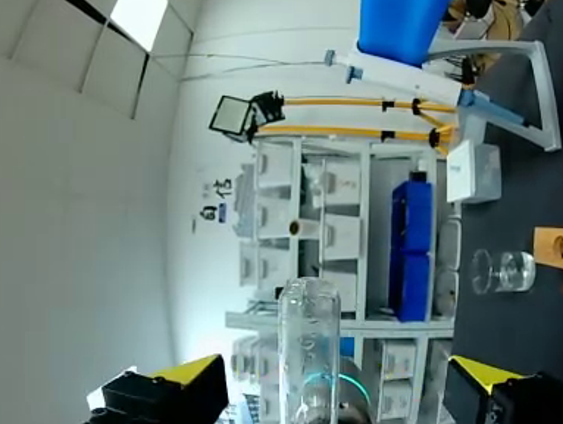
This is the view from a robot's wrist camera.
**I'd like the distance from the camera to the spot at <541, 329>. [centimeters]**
approximately 28.2 cm

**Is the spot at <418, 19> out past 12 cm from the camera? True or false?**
true

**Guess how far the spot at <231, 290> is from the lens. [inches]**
approximately 98.7 in

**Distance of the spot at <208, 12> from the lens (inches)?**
approximately 108.9 in

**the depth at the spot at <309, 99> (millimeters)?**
approximately 2037 mm

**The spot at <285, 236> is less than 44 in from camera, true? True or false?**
false

